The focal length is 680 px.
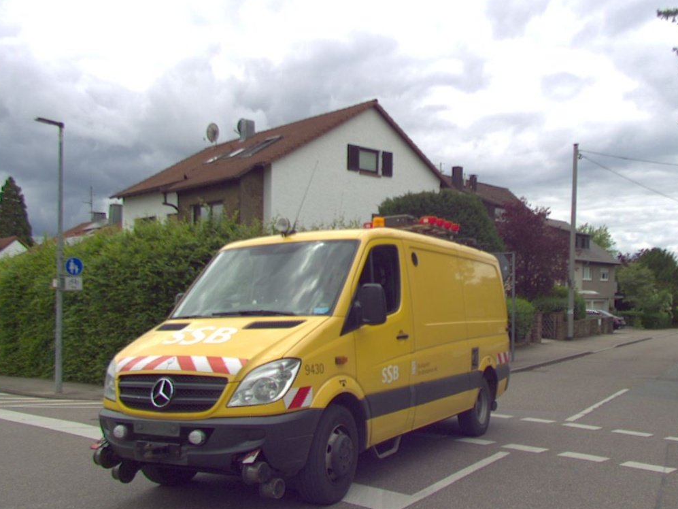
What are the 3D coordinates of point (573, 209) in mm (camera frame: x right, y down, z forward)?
(11125, -2073, 31498)

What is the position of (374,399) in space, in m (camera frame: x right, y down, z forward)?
(0.31, 1.20, 5.70)

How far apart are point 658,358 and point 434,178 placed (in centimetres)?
1202

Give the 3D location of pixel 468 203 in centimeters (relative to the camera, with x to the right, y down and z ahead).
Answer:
(419, -157, 2153)

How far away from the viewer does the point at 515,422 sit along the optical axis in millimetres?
9737

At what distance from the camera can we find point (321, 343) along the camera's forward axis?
17.1 ft

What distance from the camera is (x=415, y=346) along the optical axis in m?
6.47

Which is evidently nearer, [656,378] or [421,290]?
[421,290]

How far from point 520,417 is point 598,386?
5.71 meters

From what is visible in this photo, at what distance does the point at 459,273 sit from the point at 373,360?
2470mm

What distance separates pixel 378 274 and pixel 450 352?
1715 mm

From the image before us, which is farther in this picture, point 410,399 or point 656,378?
point 656,378

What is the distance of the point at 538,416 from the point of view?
10.3 metres

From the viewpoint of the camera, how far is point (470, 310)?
796 centimetres

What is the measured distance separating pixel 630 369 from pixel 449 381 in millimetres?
15514

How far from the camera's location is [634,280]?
183ft

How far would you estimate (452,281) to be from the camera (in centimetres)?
767

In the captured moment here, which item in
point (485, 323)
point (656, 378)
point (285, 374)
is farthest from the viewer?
point (656, 378)

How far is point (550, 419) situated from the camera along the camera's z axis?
33.4ft

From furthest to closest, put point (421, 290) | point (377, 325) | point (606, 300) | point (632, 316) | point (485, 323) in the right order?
point (632, 316) > point (606, 300) > point (485, 323) > point (421, 290) > point (377, 325)

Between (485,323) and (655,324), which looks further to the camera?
(655,324)

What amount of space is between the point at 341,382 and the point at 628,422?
6.47 meters

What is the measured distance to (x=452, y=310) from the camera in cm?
741
